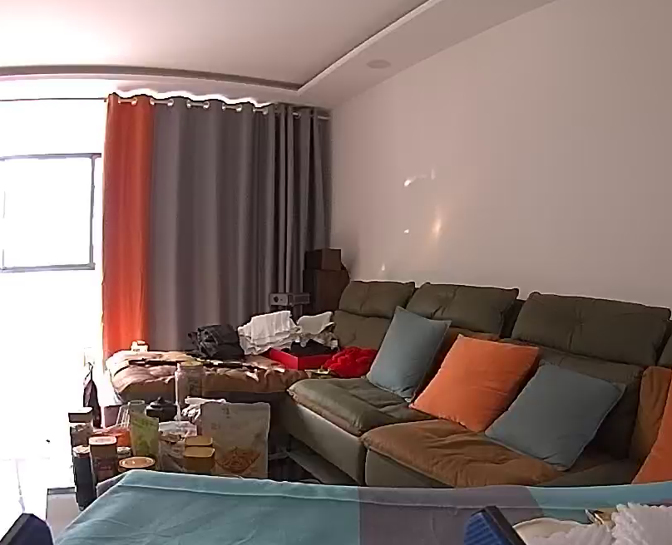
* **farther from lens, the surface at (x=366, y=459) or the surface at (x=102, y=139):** the surface at (x=102, y=139)
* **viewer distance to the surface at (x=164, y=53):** 278 centimeters
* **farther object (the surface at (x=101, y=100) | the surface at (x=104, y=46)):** the surface at (x=101, y=100)
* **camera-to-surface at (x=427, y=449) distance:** 143 centimeters
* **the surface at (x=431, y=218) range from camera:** 274 centimeters
